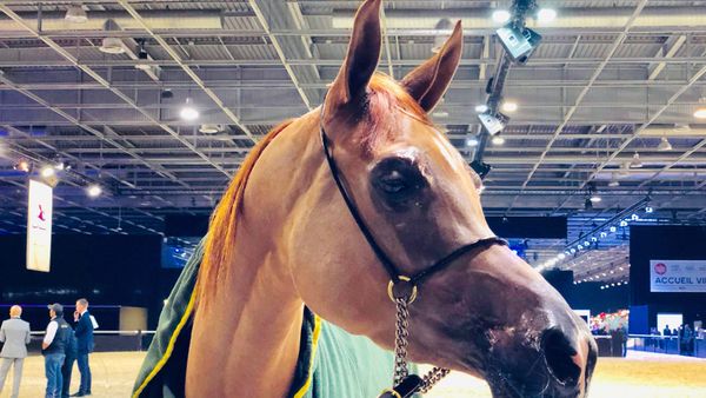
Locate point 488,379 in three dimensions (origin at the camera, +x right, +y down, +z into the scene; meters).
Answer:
(0.19, 0.26, 1.04)

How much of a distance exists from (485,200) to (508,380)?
65.9ft

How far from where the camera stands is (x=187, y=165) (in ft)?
57.8

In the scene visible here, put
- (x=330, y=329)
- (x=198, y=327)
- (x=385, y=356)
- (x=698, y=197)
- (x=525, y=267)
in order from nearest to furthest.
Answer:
(x=525, y=267), (x=198, y=327), (x=330, y=329), (x=385, y=356), (x=698, y=197)

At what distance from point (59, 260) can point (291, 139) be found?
2347 cm

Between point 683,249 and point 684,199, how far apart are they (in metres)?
1.67

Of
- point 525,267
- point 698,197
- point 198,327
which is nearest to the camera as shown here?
point 525,267

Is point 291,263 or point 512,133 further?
point 512,133

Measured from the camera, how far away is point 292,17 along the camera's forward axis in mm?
8938

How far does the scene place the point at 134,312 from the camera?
23.9 meters

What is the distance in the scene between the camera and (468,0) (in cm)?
855

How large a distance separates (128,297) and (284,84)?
48.6 ft

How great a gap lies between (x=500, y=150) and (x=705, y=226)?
33.3ft

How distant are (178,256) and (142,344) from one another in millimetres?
8634

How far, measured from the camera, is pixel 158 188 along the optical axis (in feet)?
65.0

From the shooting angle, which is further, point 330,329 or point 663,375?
point 663,375

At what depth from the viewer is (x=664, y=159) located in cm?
1573

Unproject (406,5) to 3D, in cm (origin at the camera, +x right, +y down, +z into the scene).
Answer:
(63, -227, 866)

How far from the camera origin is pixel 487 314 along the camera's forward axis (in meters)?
1.07

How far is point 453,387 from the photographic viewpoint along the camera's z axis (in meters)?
10.0

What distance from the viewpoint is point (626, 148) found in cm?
1544

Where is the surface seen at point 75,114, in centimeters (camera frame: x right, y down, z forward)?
(-490, -149, 1306)

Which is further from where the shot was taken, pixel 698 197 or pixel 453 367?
pixel 698 197
